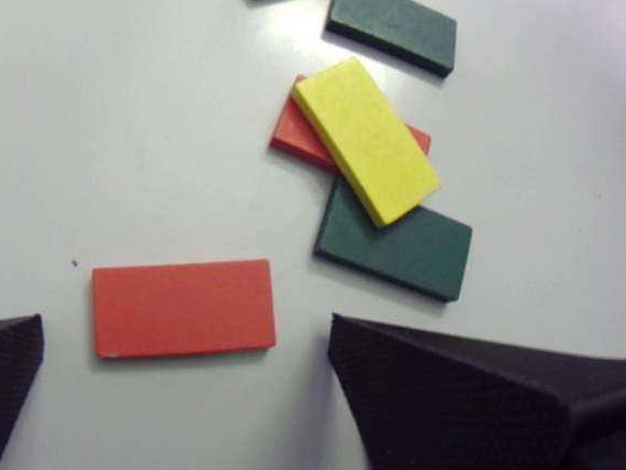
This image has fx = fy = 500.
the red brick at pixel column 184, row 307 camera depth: 4 inches.
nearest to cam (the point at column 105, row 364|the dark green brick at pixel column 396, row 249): The point at column 105, row 364.
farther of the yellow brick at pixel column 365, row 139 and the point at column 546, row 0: The point at column 546, row 0.
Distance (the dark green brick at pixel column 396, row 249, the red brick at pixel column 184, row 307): 2 inches.
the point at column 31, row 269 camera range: 4 inches.
